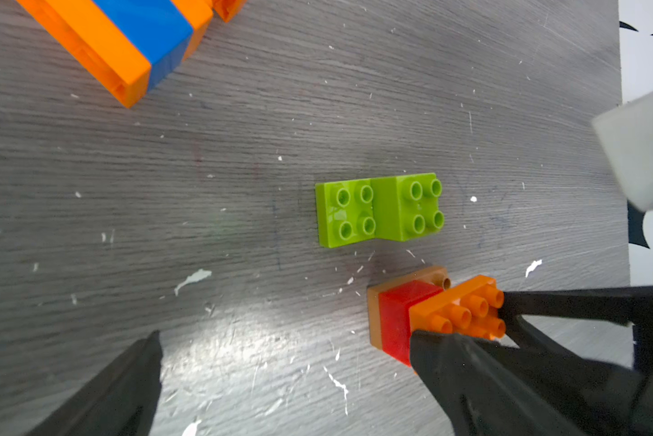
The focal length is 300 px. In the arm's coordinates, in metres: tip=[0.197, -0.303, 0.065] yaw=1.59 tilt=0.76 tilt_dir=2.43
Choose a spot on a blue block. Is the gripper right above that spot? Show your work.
Blue block: at (131, 3)
Where the gripper would land: (234, 311)
Error right in the picture: about -0.047 m
Error up in the picture: about 0.103 m
Picture right, in the arm's axes = (cos(yaw), sin(yaw)) = (cos(1.59), sin(1.59)) = (-0.019, 1.000)
Picture up, in the arm's axes = (-sin(yaw), cos(yaw)) = (-1.000, -0.019)
Move = error right * picture right + error up * picture up = -0.047 * (-0.019, 1.000) + 0.103 * (-1.000, -0.019) = (-0.102, -0.049) m
New position = tip + move = (0.197, -0.303) + (-0.102, -0.049) = (0.095, -0.352) m
Distance to move = sqrt((-0.102)^2 + (-0.049)^2) = 0.113 m
Lined up (within 0.02 m)? 0.113 >= 0.02, so no
